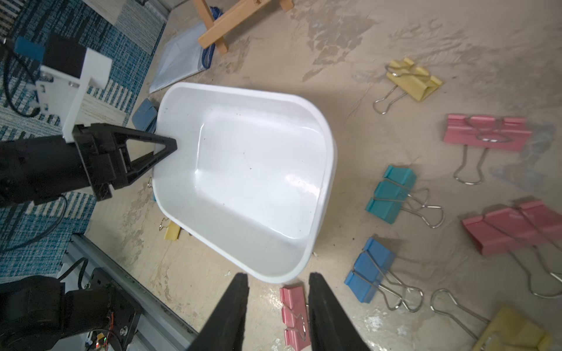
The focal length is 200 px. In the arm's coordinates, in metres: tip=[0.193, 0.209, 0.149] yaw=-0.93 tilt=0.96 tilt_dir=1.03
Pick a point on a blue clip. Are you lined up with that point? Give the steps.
Blue clip: at (366, 277)
Where the gripper would land, going straight down: (341, 272)
Offset right in the image ~ 0.025 m
Offset up in the image ~ -0.002 m
Image right, in the arm's axes = (cos(yaw), sin(yaw)) = (cos(-0.93), sin(-0.93)) = (0.598, -0.802)
Image up, in the arm's axes = (-sin(yaw), cos(yaw)) = (0.802, 0.598)
Move = offset right * image right + offset up * image up = 0.025 * (0.598, -0.802) + (-0.002) * (0.802, 0.598) = (0.013, -0.021) m
Target = tip + move = (0.193, 0.209) + (0.013, -0.021) = (0.206, 0.188) m
Distance to move = sqrt(0.013**2 + (-0.021)**2) = 0.025 m
Lined up (within 0.02 m)? 0.025 >= 0.02, so no
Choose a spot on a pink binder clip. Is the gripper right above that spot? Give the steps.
Pink binder clip: at (504, 133)
Where the gripper would land, going straight down: (341, 272)
Offset right in the image ~ 0.147 m
Offset up in the image ~ 0.100 m
Image right, in the arm's axes = (cos(yaw), sin(yaw)) = (cos(-0.93), sin(-0.93)) = (0.598, -0.802)
Image up, in the arm's axes = (-sin(yaw), cos(yaw)) = (0.802, 0.598)
Move = offset right * image right + offset up * image up = 0.147 * (0.598, -0.802) + 0.100 * (0.802, 0.598) = (0.168, -0.058) m
Target = tip + move = (0.193, 0.209) + (0.168, -0.058) = (0.361, 0.151) m
Distance to move = sqrt(0.168**2 + (-0.058)**2) = 0.178 m
Lined up (within 0.02 m)? 0.178 >= 0.02, so no
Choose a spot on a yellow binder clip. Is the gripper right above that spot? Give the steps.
Yellow binder clip: at (412, 78)
Where the gripper would land, going straight down: (341, 272)
Offset right in the image ~ 0.101 m
Offset up in the image ~ 0.179 m
Image right, in the arm's axes = (cos(yaw), sin(yaw)) = (cos(-0.93), sin(-0.93)) = (0.598, -0.802)
Image up, in the arm's axes = (-sin(yaw), cos(yaw)) = (0.802, 0.598)
Move = offset right * image right + offset up * image up = 0.101 * (0.598, -0.802) + 0.179 * (0.802, 0.598) = (0.204, 0.026) m
Target = tip + move = (0.193, 0.209) + (0.204, 0.026) = (0.397, 0.235) m
Distance to move = sqrt(0.204**2 + 0.026**2) = 0.206 m
Lined up (within 0.02 m)? 0.206 >= 0.02, so no
